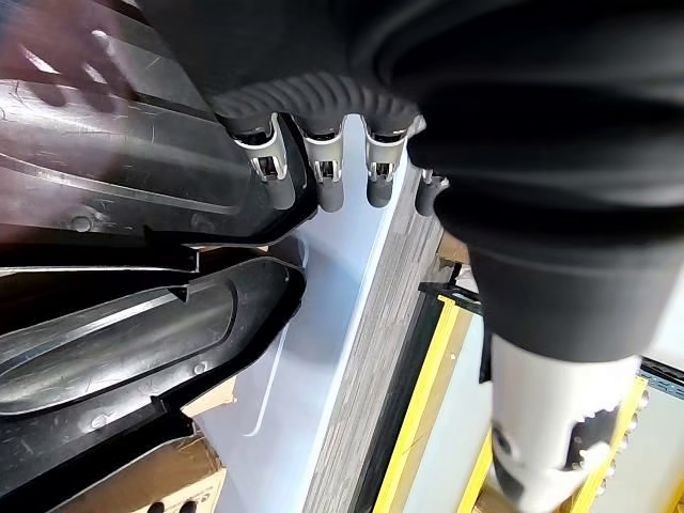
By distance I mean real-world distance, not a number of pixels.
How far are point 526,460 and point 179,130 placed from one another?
0.974 feet

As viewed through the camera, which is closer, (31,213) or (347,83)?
(347,83)

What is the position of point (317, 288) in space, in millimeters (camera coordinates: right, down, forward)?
(-35, 14, 369)

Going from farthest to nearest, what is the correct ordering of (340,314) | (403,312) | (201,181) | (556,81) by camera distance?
(403,312) → (340,314) → (201,181) → (556,81)

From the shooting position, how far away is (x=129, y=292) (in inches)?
9.00

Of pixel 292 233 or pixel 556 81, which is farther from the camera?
pixel 292 233

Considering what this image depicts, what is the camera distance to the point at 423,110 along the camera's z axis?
62mm

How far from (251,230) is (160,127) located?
0.378 feet

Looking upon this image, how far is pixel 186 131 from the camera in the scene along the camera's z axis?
0.265m

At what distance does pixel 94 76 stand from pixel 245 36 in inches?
8.66

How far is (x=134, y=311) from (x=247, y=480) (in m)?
0.281

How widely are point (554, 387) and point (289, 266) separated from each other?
0.334m

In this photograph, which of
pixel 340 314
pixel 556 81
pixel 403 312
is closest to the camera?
pixel 556 81

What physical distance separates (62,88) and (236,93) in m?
0.202

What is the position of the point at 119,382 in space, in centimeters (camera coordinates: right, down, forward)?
(-19.2, 8.8, 27.9)

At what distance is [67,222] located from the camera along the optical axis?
228 mm

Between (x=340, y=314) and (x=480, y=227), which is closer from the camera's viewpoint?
(x=480, y=227)

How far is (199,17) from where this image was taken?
0.064 m

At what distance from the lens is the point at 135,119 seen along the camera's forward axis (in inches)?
9.36

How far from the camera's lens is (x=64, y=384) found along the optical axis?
9.86 inches

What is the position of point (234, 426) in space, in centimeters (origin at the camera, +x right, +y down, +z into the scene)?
(-14.8, 19.5, 43.2)

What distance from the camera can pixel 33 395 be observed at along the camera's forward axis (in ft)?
0.780

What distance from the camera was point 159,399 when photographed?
310 millimetres
